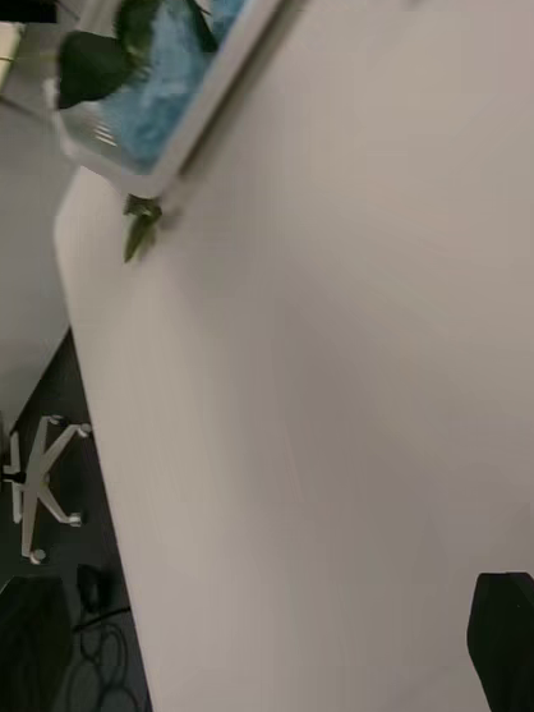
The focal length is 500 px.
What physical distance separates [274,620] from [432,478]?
0.463 ft

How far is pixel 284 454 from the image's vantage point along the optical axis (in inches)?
13.48

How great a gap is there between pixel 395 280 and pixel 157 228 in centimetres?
34.6

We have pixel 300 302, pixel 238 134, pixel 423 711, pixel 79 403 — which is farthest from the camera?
pixel 79 403

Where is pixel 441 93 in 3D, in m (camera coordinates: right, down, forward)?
(0.111, -0.166, 0.313)

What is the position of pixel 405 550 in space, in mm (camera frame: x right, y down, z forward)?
(71, 100, 263)

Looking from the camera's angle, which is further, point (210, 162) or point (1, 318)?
point (1, 318)

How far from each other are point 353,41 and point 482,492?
13.78 inches

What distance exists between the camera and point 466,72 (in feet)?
0.992

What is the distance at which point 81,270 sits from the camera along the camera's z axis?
0.728m

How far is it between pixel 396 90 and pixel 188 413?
0.978 ft

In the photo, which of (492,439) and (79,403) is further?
(79,403)

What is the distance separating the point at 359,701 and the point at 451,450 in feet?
0.452

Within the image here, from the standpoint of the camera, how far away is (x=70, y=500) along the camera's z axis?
7.457ft

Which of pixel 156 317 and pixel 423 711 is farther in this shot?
pixel 156 317

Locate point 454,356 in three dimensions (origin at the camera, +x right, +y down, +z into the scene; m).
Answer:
(0.099, 0.000, 0.268)

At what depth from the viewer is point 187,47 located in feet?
1.509

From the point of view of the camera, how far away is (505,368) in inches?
9.69

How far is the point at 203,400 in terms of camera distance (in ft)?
1.395

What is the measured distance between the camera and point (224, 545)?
1.197 feet

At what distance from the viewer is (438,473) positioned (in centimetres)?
25.9

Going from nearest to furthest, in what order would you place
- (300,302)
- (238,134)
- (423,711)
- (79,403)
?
1. (423,711)
2. (300,302)
3. (238,134)
4. (79,403)

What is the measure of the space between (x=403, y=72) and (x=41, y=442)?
246.8 centimetres
